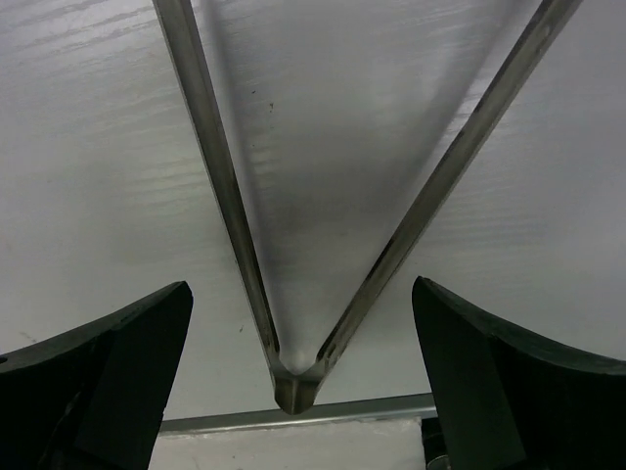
What's the 3D distance the surface at (458, 373) to the surface at (252, 161)? -> Approx. 103 millimeters
Which of the surface at (437, 41) or the surface at (252, 161) is the shorter distance from the camera? -> The surface at (437, 41)
nearer the camera? the surface at (484, 209) or the surface at (458, 373) -> The surface at (458, 373)
Compute the depth of the surface at (346, 107) in camera coordinates. -> Approx. 140 millimeters
What's the distance to the surface at (212, 188) from the camera position? -> Approx. 158 millimeters
How far from the camera would you say the surface at (144, 101) is? -> Approx. 140 millimeters
What is the Euclidean distance between the surface at (437, 41) and the surface at (144, 101)? -> Approx. 105 millimeters
